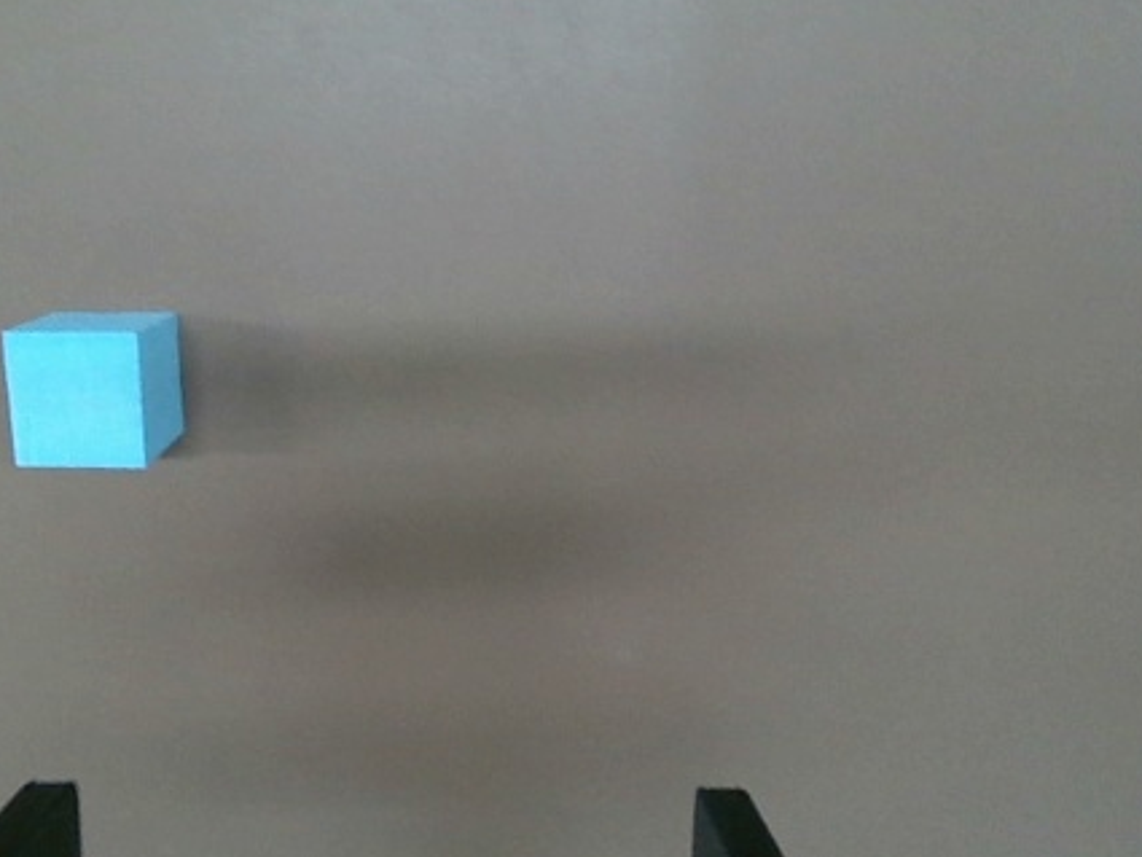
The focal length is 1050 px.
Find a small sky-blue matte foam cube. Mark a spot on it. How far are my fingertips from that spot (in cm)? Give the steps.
Where the fingertips would meet: pixel (391, 808), depth ≈ 16.4 cm
Small sky-blue matte foam cube: pixel (92, 377), depth ≈ 45.4 cm
Forward = object depth - fingertip depth = 45.4 - 16.4 = 29.0 cm
Right of the fingertips ≈ -14.9 cm
Down from the fingertips ≈ -7.8 cm
Straight-line distance = √(forward² + right² + down²) = √(29.0² + (-14.9)² + (-7.8)²) = 33.5 cm
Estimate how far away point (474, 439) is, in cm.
51.2
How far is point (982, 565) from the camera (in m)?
0.52
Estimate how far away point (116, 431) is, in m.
0.46
